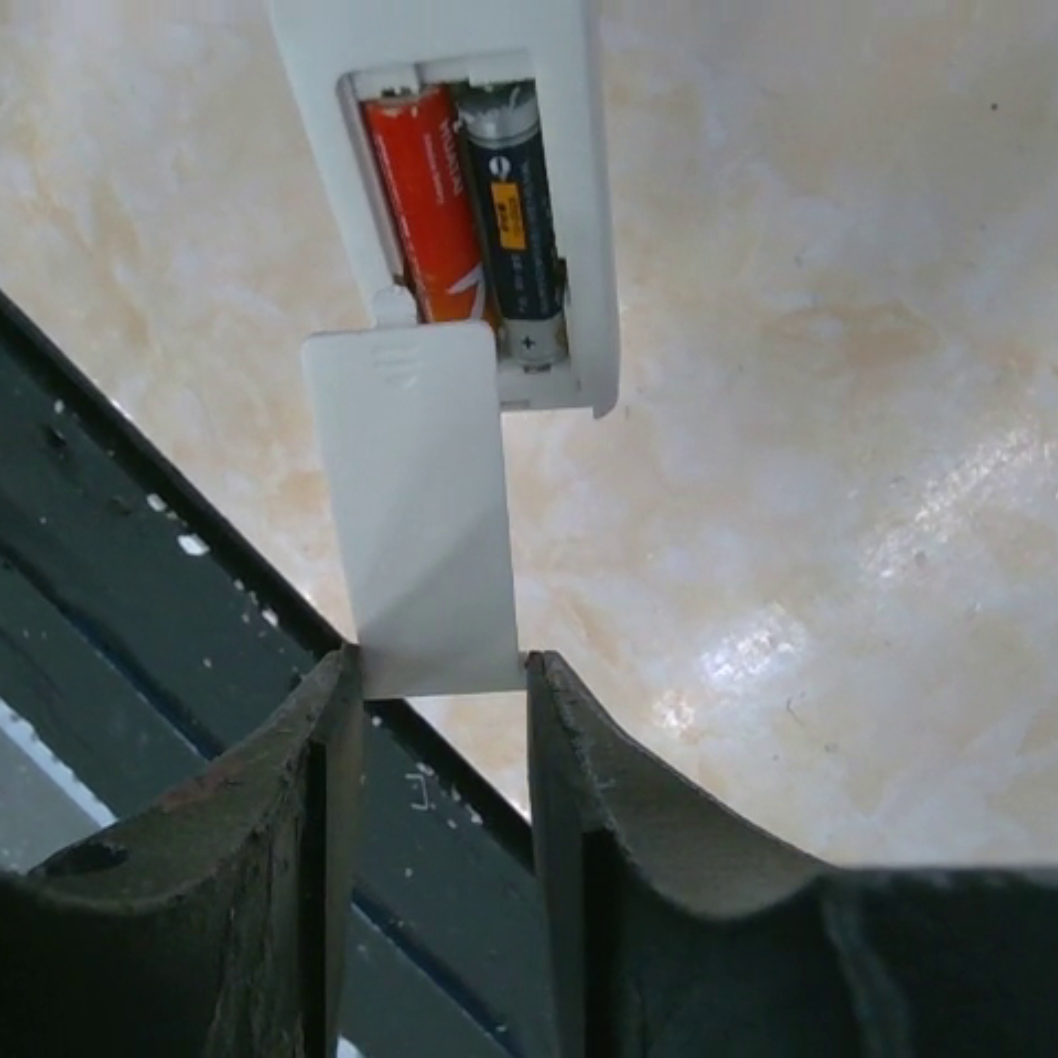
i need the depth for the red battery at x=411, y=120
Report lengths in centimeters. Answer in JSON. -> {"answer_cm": 11}
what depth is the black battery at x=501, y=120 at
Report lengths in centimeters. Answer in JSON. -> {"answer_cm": 11}
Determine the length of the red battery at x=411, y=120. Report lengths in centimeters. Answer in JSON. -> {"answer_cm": 3}
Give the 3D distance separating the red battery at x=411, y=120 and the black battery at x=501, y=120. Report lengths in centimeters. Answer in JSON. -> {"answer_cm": 1}
